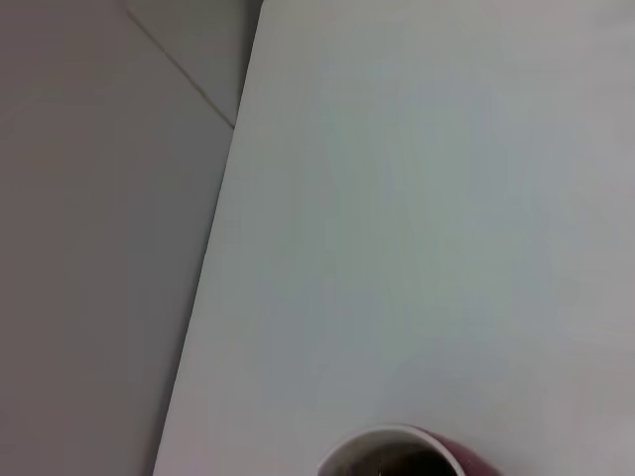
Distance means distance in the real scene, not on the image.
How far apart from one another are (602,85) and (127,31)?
0.36 m

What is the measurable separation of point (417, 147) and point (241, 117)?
0.727 ft

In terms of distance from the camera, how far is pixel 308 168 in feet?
1.70

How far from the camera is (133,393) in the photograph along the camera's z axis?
427mm

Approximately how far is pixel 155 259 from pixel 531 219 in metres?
0.28

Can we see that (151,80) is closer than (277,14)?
Yes

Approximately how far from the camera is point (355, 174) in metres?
0.48

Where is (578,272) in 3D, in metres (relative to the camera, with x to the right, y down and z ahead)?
(0.152, 0.018, 0.345)

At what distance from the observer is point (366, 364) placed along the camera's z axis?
38.8 cm

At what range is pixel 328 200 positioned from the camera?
48.5cm

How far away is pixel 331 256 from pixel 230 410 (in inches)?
5.20

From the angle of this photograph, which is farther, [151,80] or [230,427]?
[151,80]

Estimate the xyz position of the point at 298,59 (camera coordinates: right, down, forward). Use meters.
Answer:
(-0.013, -0.185, 0.616)

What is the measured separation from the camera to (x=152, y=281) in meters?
0.47

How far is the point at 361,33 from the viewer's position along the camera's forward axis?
57.6 centimetres

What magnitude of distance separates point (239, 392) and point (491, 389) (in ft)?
0.59

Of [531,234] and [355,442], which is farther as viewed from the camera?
[531,234]

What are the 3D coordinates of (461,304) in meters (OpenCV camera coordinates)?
(0.093, 0.040, 0.373)

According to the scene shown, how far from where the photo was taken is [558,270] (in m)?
0.35

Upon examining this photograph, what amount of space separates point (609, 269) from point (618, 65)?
151 mm

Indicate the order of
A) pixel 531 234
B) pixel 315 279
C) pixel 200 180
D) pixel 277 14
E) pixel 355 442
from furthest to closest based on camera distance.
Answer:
pixel 277 14 → pixel 200 180 → pixel 315 279 → pixel 531 234 → pixel 355 442

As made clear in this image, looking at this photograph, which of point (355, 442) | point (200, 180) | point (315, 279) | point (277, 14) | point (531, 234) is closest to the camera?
point (355, 442)

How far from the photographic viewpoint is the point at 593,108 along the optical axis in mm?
396
